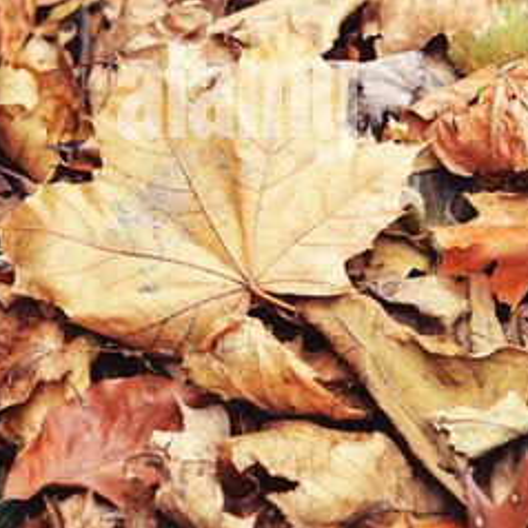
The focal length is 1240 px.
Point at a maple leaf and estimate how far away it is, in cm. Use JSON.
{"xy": [209, 209], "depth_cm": 44.9}
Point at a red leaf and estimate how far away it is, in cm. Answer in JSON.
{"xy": [100, 438], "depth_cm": 43.3}
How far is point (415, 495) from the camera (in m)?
0.408
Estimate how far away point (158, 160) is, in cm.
45.7
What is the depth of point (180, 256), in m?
0.445
